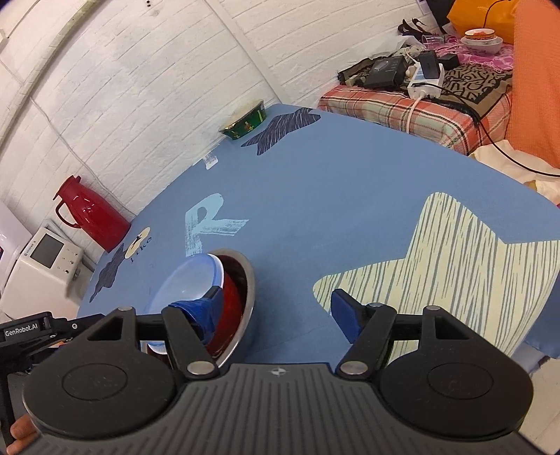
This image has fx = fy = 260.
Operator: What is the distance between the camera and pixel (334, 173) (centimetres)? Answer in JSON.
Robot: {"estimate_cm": 32.5}
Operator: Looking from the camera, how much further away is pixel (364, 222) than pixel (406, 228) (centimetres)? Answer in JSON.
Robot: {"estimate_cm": 3.5}
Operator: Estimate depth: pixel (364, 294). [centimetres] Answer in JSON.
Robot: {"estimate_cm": 19.0}
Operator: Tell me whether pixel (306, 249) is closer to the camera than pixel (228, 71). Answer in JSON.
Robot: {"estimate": true}
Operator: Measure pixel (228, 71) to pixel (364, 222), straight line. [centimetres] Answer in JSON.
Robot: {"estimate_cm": 74.8}
